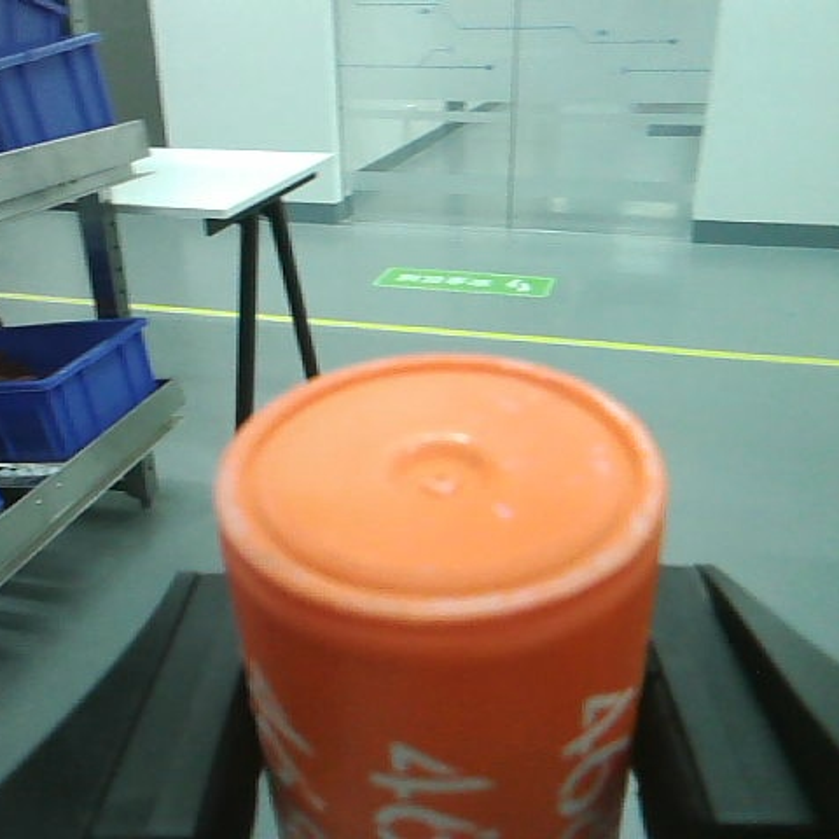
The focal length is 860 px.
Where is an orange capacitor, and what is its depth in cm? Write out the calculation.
Position in the image: (439, 577)
Opposite edges: (233, 596), (654, 596)
Size in pixels = 654 − 233 = 421 px
True size ≈ 4.0 cm
Distance from the camera = focal length × true size / size in pixels = 860 × 4.0 / 421 = 8.2 cm
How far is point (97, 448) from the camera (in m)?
1.629
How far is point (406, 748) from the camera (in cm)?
7.9
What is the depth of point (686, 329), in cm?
311.5
